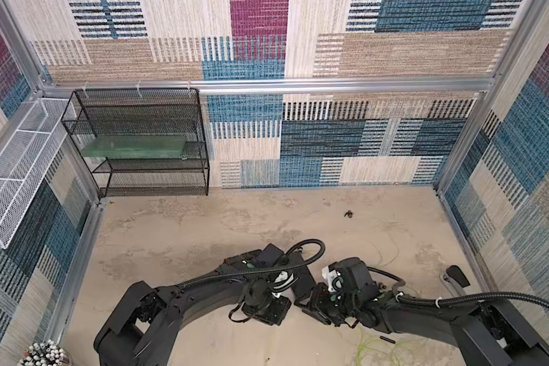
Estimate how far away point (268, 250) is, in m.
0.76
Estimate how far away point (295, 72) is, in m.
0.95
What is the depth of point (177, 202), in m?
1.21
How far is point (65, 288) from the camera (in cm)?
106.4
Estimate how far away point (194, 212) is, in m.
1.18
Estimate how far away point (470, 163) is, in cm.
111.3
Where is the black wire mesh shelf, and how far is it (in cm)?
(141, 142), 108.3 cm
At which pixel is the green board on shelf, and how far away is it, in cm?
(93, 146), 103.1 cm
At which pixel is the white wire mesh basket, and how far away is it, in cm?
(21, 179), 72.7 cm
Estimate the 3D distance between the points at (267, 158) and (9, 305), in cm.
80.8
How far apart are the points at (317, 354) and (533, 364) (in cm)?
48.1
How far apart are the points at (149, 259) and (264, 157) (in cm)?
48.1
